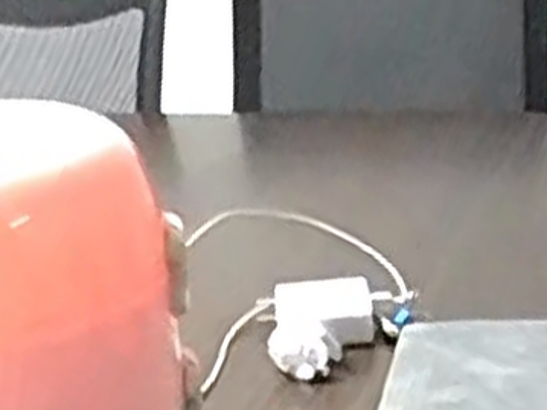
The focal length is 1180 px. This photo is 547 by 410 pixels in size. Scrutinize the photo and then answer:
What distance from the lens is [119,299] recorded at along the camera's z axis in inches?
20.92

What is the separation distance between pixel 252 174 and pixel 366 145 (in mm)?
185

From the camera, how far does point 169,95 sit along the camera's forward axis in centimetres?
188.9

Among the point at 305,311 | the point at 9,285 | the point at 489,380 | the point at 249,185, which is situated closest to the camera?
the point at 9,285

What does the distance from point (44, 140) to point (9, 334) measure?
0.088 m

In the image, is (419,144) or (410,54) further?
(410,54)

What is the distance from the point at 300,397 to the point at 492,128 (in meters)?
0.678

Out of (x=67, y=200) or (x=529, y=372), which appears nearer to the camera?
(x=67, y=200)

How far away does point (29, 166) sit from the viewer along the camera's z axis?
52.3 cm

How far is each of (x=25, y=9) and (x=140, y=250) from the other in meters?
1.303

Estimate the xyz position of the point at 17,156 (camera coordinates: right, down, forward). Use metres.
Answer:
(-0.113, -0.022, 0.531)

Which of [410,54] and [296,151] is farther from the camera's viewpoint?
[410,54]

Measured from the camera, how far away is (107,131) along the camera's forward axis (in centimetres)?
54.5

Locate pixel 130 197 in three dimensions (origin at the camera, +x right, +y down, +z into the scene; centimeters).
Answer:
(-6.4, -0.4, 53.6)

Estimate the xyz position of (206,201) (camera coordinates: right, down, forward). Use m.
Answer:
(-0.091, -0.004, 1.620)

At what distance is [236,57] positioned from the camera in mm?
1752

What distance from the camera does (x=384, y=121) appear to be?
4.621 ft

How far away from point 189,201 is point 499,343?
94.4cm

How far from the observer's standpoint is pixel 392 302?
833 mm

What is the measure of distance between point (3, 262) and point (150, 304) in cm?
6.9

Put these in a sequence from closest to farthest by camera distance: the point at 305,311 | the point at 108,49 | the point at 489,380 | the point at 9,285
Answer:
the point at 9,285, the point at 489,380, the point at 305,311, the point at 108,49

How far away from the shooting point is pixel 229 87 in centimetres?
176.5

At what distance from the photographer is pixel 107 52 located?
5.640 feet
